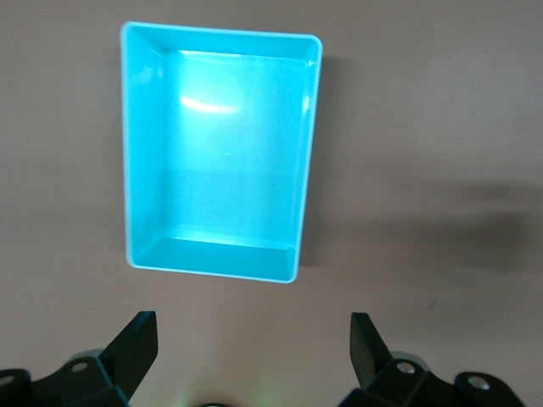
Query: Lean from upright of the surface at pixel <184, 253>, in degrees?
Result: 3°
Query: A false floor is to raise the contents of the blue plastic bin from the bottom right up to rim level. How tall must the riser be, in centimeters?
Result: 9.7 cm
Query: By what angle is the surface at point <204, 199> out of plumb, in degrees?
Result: 89°
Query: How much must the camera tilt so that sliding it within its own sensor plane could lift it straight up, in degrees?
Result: 76°
